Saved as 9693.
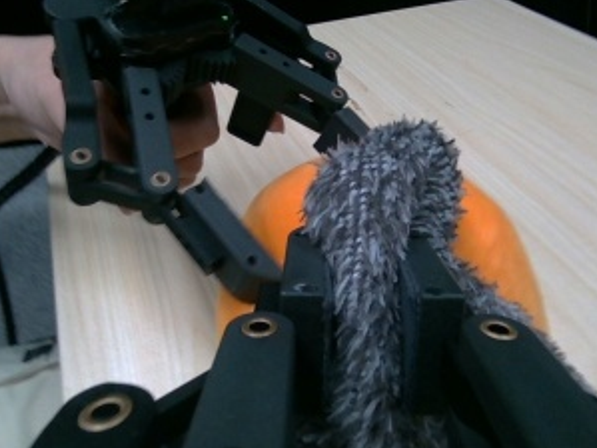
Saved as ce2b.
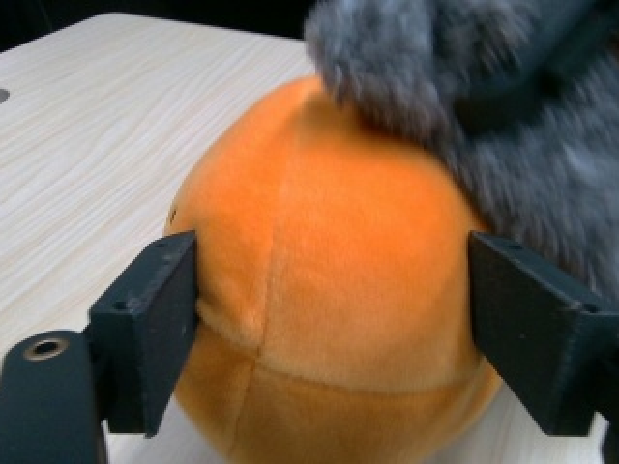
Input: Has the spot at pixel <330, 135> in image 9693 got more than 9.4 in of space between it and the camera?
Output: No
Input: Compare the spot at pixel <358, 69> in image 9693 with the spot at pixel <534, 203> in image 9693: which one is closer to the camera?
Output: Should be the spot at pixel <534, 203> in image 9693.
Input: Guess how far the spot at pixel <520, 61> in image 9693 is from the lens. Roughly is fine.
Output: Close to 18 in.
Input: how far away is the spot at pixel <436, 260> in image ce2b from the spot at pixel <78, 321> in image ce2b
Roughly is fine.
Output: They're about 7 in apart.
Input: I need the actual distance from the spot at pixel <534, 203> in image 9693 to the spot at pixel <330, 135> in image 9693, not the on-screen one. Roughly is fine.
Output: I'd say 8 in.
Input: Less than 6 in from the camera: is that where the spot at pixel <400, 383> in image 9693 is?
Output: Yes
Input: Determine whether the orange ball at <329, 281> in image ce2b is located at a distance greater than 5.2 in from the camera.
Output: No
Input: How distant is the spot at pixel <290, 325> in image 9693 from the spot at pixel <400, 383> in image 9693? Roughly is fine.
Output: Estimated: 1 in.
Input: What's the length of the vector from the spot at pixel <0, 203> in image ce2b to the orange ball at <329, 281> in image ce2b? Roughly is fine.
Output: It comes to 11 in.
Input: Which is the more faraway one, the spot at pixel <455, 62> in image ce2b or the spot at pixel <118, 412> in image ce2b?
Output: The spot at pixel <455, 62> in image ce2b is the more distant one.
